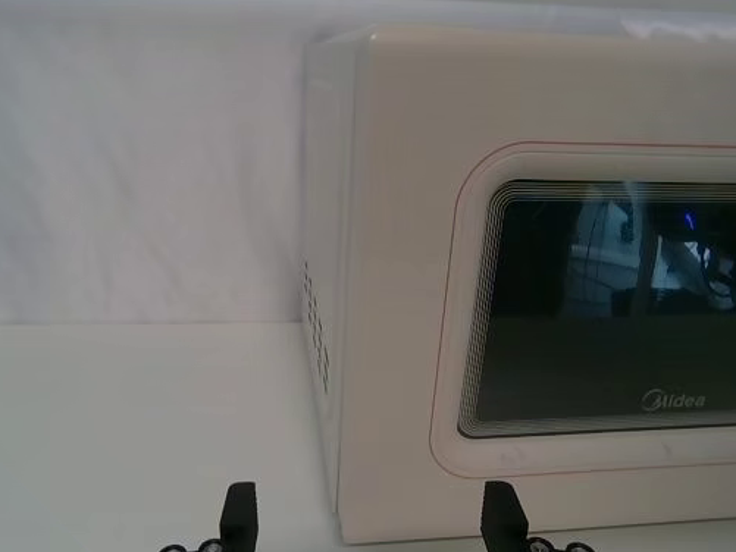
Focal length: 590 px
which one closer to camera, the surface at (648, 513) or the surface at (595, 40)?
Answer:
The surface at (595, 40)
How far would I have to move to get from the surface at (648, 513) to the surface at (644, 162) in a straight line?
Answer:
~7.5 inches
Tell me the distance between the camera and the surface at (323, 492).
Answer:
~13.6 inches
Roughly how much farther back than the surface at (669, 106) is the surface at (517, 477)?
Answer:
~2.3 inches
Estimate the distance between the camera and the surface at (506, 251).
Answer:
~9.7 inches
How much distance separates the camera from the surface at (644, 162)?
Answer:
~9.4 inches
